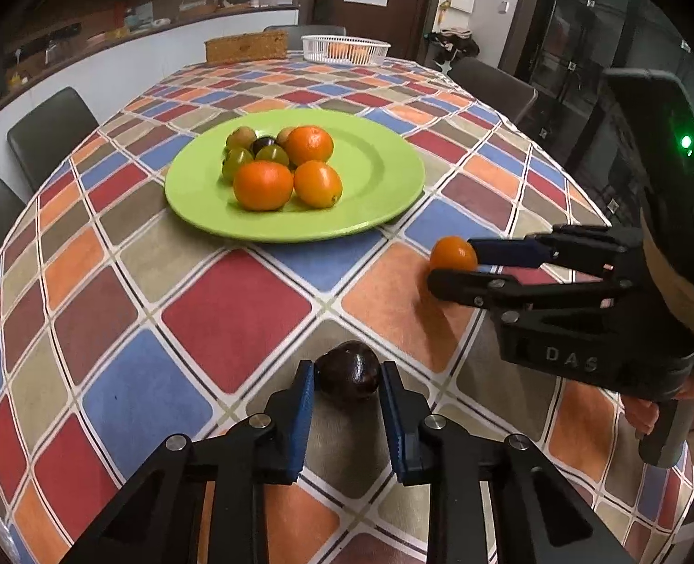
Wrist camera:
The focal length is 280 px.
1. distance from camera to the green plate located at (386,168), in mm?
~228 mm
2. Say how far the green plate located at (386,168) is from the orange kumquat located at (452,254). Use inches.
~4.4 in
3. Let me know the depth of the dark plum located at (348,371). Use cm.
~10.8 cm
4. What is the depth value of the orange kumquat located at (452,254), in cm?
~15.5 cm
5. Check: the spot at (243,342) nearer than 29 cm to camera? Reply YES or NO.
YES
